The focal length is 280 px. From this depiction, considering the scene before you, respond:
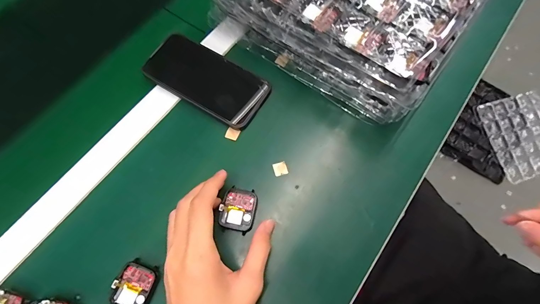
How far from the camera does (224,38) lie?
371 millimetres

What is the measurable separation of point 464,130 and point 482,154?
0.107 metres

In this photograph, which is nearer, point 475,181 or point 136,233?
point 136,233

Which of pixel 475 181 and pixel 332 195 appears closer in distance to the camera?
pixel 332 195

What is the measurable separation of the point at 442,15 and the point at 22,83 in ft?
3.226

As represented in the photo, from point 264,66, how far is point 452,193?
3.353 ft

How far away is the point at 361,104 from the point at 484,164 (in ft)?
3.203

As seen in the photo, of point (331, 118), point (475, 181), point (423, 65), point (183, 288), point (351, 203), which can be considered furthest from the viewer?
point (475, 181)

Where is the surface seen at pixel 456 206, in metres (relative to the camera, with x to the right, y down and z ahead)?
(0.699, 0.204, 1.031)

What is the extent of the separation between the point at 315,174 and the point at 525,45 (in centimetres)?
143.0

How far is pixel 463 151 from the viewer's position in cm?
102.9

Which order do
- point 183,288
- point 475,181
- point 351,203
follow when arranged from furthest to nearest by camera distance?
point 475,181 > point 351,203 > point 183,288

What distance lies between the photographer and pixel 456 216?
488mm

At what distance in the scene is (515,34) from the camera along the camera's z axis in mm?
1203

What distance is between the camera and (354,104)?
336mm

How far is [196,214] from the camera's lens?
23.9cm

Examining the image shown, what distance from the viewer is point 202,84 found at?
13.68 inches

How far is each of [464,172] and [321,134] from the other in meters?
0.987

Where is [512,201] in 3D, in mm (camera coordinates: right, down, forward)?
(880, 181, 1001)

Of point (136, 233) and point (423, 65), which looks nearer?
point (423, 65)

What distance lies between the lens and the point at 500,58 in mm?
1204

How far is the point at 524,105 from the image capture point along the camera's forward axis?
1.056 m

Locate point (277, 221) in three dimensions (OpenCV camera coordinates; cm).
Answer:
(0.8, 7.7, 30.4)
